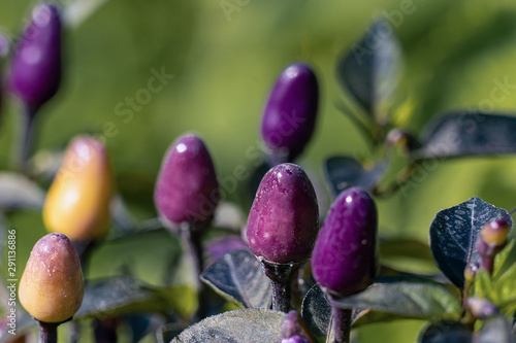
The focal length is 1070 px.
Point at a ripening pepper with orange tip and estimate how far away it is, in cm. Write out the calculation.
Pixel: (81, 192)
Edges: (72, 240), (91, 137)
Size in the image = √((91 - 72)² + (240 - 137)²) = 105 px
Real size ≈ 2.3 cm
Depth = focal length · real size / size in the image = 1070 · 2.3 / 105 = 23.4 cm
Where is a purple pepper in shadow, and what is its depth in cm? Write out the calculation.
Pixel: (347, 244)
Edges: (337, 295), (357, 187)
Size in the image = √((357 - 337)² + (295 - 187)²) = 110 px
Real size ≈ 1.7 cm
Depth = focal length · real size / size in the image = 1070 · 1.7 / 110 = 16.5 cm
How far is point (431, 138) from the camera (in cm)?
23.9
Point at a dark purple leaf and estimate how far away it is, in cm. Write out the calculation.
Pixel: (372, 68)
Edges: (365, 110), (381, 21)
Size in the image = √((381 - 365)² + (110 - 21)²) = 90 px
Real size ≈ 2.2 cm
Depth = focal length · real size / size in the image = 1070 · 2.2 / 90 = 26.2 cm
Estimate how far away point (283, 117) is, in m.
0.230
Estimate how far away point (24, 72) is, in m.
0.266
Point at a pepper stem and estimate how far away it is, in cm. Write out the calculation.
Pixel: (197, 262)
Edges: (188, 224), (204, 317)
Size in the image = √((204 - 188)² + (317 - 224)²) = 94 px
Real size ≈ 2.0 cm
Depth = focal length · real size / size in the image = 1070 · 2.0 / 94 = 22.8 cm
